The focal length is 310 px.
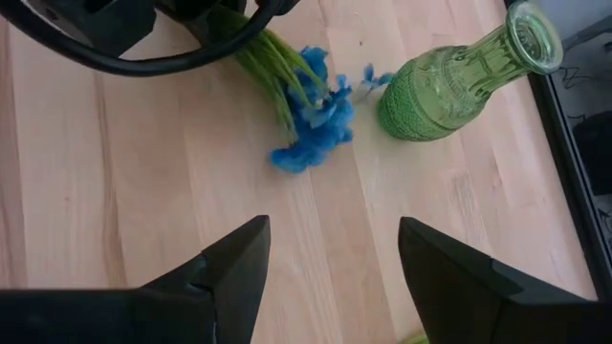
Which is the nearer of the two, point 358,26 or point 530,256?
point 358,26

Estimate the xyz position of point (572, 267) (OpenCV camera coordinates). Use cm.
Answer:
(31.9, 11.2, 36.9)

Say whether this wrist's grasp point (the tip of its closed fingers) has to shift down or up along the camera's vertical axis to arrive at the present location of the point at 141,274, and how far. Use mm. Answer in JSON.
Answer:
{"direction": "down", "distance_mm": 46}

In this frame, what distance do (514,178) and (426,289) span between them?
1.142ft

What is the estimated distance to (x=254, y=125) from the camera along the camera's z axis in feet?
0.81

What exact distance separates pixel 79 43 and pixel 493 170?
381 mm

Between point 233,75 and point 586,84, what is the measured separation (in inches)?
110.99

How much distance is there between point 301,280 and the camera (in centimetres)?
23.7

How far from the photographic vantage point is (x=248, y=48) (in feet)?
0.77

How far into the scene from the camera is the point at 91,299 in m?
0.03

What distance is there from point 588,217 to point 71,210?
52.8 centimetres

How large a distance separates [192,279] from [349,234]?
0.692 feet

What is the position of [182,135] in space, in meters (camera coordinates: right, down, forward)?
(-0.092, -0.028, 0.225)

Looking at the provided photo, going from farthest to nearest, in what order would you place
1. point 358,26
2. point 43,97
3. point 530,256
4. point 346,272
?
point 530,256, point 358,26, point 346,272, point 43,97

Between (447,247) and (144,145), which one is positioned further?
(144,145)

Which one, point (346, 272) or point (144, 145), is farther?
point (346, 272)

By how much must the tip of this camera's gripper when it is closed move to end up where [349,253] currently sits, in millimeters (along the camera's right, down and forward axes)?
(24, 48, 148)

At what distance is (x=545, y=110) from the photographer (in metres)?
0.40

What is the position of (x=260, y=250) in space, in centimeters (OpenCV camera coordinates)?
(-1.3, 2.2, 8.8)

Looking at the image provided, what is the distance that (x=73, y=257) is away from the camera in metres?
0.18

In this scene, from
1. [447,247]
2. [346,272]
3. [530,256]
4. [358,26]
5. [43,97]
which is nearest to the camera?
[447,247]

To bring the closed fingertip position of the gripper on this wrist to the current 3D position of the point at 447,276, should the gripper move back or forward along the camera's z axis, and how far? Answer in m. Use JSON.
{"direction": "back", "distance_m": 0.033}

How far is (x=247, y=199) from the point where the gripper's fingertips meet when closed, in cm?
13.7

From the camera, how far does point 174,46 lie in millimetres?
237

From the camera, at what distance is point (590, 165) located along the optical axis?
197.1 centimetres

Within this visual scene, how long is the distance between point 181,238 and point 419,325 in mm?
213

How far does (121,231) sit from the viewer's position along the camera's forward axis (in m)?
0.20
